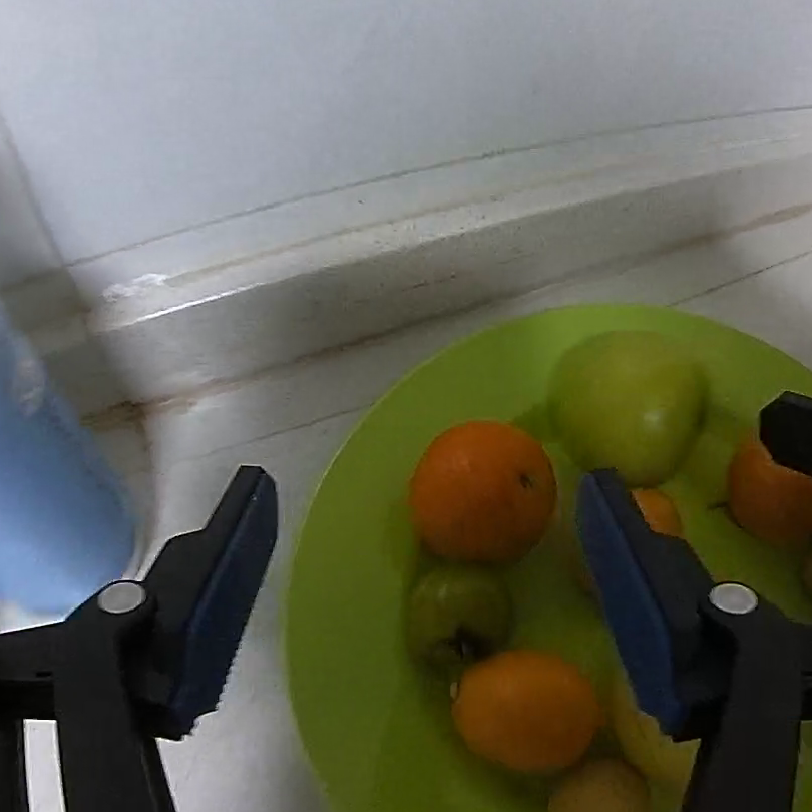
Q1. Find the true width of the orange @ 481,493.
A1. 4.1 cm

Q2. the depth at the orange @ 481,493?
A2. 15.6 cm

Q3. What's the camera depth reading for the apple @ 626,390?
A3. 17.3 cm

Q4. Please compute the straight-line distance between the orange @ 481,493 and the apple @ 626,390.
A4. 5.3 cm

